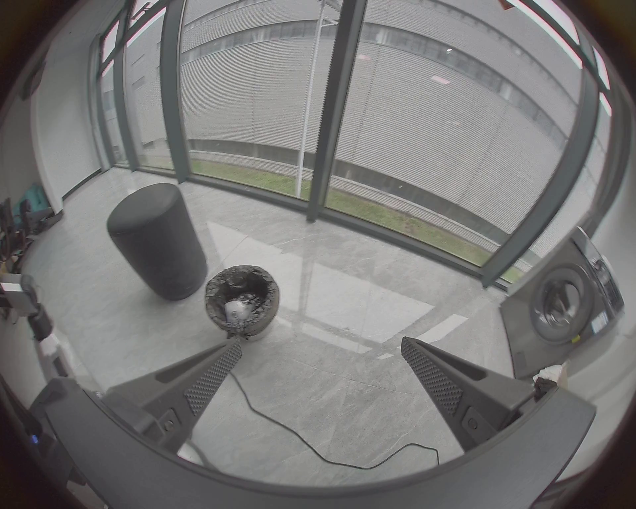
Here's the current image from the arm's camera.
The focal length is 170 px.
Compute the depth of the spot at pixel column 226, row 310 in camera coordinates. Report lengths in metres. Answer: The camera is separated from the spot at pixel column 226, row 310 by 0.516 metres.
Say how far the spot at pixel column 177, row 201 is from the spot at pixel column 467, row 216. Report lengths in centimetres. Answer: Going straight from the spot at pixel column 177, row 201 to the spot at pixel column 467, row 216 covers 148.9 centimetres.
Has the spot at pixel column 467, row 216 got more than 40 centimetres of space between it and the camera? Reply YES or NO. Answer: YES
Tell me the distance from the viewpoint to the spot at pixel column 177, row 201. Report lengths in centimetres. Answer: Looking through the camera, the spot at pixel column 177, row 201 is about 48.3 centimetres away.
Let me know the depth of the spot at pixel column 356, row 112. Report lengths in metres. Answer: Along the camera's viewing axis, the spot at pixel column 356, row 112 is 0.725 metres out.
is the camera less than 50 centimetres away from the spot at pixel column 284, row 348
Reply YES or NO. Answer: NO
